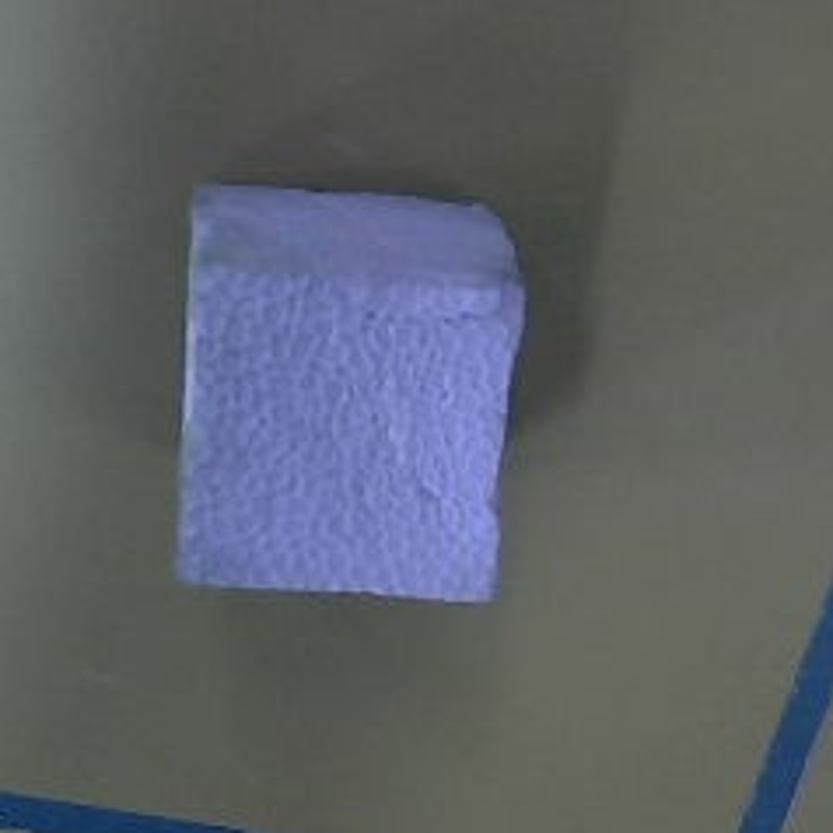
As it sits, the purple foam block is 6.5cm tall.
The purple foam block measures 5.4cm across.
